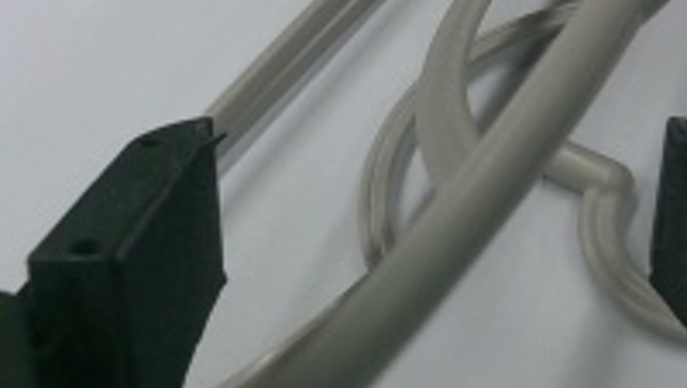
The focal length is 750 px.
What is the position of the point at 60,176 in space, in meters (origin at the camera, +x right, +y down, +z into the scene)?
(-0.111, -0.007, 0.300)

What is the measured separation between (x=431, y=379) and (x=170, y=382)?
13.1 cm

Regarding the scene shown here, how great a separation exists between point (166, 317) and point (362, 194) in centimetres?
16.1

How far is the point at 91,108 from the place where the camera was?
31.9 centimetres

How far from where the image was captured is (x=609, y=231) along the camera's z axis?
8.07 inches

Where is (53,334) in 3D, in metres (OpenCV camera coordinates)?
(-0.028, 0.014, 0.076)

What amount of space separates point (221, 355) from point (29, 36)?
21.9 cm

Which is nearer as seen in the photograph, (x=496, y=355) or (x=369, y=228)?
(x=496, y=355)

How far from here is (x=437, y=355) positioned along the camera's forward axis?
0.688ft

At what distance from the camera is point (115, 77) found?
326mm

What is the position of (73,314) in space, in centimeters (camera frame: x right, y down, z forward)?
(-2.6, 1.1, 7.5)

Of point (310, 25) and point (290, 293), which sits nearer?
point (290, 293)

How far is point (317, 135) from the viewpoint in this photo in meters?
0.270

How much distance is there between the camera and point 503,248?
0.726 feet

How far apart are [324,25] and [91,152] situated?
10.6 centimetres

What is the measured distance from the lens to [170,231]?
0.283 feet

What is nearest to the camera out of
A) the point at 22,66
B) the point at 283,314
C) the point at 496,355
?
the point at 496,355

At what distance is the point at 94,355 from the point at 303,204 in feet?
0.586

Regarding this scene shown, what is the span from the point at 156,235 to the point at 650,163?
180 mm

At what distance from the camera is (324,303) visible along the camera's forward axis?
9.06 inches

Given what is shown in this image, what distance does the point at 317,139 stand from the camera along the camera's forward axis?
0.881 feet

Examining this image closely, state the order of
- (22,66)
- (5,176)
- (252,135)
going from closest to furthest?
(252,135), (5,176), (22,66)
